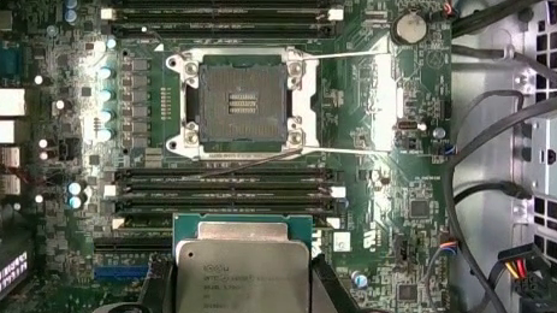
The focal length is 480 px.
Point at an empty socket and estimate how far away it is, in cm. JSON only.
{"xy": [243, 104], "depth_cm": 32.3}
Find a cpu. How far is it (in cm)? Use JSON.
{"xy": [241, 295], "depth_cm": 15.0}
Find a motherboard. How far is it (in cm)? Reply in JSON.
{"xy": [61, 118], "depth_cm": 32.6}
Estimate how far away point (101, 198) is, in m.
0.326
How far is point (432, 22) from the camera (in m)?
0.324
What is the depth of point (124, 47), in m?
0.325
